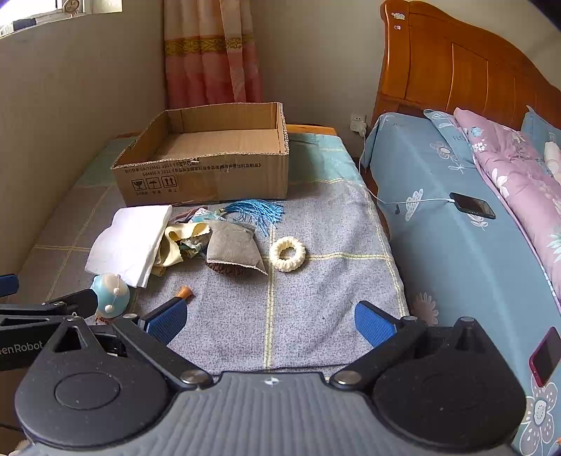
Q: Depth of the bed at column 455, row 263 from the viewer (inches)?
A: 21.1
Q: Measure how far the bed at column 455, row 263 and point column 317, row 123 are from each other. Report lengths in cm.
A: 107.4
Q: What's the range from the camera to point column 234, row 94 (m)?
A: 0.873
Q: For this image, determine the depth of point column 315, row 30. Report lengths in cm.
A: 94.4
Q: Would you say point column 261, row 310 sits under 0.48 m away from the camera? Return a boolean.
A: True
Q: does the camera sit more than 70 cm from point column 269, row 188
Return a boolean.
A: False
